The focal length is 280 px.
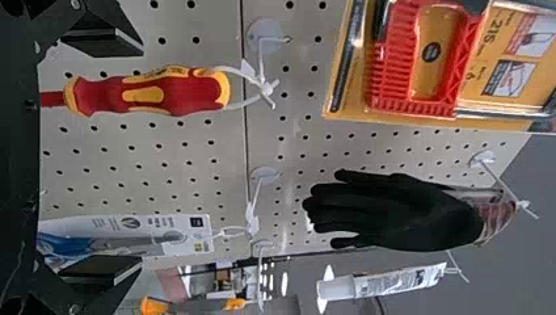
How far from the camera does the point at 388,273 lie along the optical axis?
439 millimetres

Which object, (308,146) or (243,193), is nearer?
(308,146)

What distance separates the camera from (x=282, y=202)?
1.382 feet

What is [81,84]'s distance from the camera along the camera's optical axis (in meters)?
0.17

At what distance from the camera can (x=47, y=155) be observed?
1.006 feet

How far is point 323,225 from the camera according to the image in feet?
1.09

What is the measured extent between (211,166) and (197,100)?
182mm

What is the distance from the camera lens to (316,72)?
0.29m

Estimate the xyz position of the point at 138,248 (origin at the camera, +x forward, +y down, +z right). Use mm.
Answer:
(298, 97, -148)

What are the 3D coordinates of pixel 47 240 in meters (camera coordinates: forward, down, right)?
(0.267, 0.080, -0.219)

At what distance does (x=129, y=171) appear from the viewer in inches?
13.28

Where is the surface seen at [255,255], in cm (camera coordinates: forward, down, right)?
(50.9, 17.8, -4.2)

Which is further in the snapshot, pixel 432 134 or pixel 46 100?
pixel 432 134

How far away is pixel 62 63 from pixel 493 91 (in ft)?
1.21

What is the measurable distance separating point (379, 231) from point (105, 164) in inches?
12.75

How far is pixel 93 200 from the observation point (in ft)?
1.18

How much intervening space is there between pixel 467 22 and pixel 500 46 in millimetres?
46

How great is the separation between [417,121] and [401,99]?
32 mm

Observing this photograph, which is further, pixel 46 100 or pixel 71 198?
pixel 71 198

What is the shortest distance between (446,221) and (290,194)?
0.645ft

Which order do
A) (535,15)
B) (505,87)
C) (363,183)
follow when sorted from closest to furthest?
1. (535,15)
2. (505,87)
3. (363,183)

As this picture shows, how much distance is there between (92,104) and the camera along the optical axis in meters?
0.17

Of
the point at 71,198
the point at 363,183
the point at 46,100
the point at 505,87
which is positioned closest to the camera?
the point at 46,100
